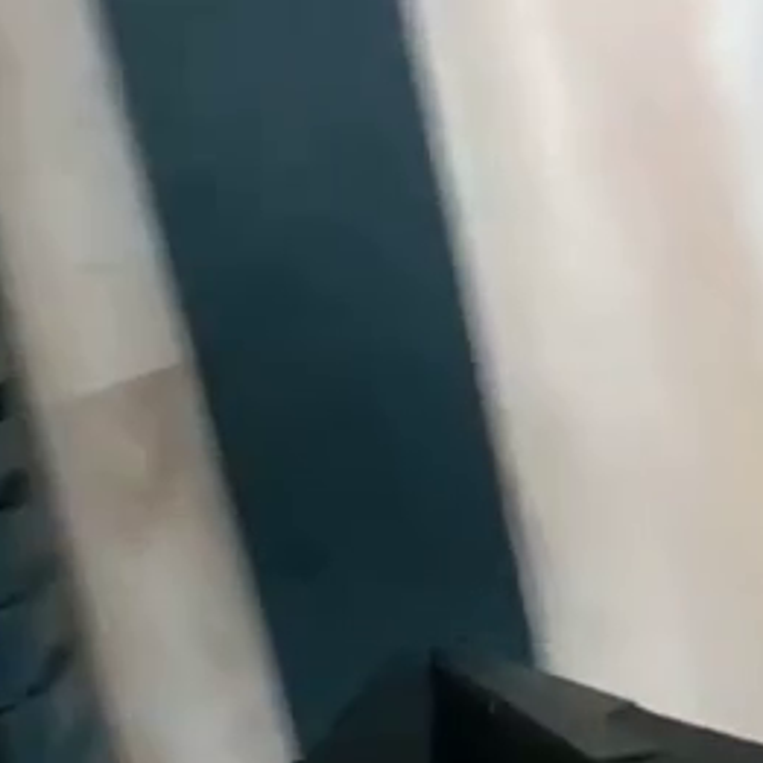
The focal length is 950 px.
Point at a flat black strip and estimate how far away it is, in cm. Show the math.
Pixel: (305, 369)
Edges: (202, 369), (460, 306)
Apparent size = √((460 − 202)² + (369 − 306)²) = 266 px
Real size ≈ 4.8 cm
Distance = focal length × real size / apparent size = 950 × 4.8 / 266 = 17.1 cm
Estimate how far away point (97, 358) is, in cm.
17.1
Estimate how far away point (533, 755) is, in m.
0.07
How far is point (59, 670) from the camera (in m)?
0.17
